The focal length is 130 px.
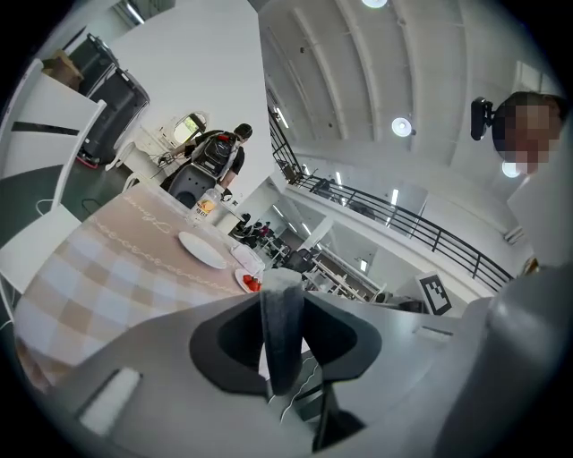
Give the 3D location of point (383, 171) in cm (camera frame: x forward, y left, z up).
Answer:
(385.1, -336.3, 190.3)

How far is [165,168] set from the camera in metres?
1.377

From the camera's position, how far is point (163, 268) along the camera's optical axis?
0.199m

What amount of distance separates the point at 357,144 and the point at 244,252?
18.453 ft

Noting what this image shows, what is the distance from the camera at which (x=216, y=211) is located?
226.3cm

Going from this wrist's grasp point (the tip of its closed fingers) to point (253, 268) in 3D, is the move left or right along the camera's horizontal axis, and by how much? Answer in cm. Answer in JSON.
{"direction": "left", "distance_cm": 14.2}

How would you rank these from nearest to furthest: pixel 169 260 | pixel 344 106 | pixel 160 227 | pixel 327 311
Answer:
pixel 327 311
pixel 169 260
pixel 160 227
pixel 344 106

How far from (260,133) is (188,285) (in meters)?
2.854

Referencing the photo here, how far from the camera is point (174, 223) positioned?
0.365 m

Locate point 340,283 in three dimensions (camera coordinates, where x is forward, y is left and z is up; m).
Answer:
(2.863, -1.273, -1.312)

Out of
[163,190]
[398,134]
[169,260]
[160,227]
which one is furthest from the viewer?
[398,134]

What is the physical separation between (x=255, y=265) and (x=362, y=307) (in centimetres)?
52.7

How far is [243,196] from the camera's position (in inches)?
104.05

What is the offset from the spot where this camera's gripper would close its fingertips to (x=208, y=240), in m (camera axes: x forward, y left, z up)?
(0.384, 0.316, -0.001)

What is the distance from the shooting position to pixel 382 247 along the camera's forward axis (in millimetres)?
2769

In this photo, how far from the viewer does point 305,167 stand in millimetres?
5650

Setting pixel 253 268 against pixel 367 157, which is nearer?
pixel 253 268

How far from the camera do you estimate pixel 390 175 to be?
374.0 cm

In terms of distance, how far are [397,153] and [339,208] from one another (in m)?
2.857

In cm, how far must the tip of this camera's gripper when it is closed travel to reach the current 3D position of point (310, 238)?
354.0

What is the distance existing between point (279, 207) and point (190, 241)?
16.588 ft

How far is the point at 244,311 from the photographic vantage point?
7.3 cm

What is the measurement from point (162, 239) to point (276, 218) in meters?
5.047

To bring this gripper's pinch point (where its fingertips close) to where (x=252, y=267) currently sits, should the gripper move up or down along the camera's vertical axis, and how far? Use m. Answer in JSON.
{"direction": "down", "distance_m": 0.122}

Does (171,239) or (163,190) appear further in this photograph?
(163,190)

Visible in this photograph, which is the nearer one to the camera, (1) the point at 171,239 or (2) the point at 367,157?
(1) the point at 171,239

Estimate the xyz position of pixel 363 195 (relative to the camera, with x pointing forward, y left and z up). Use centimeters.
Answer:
(393.6, -248.6, 100.4)
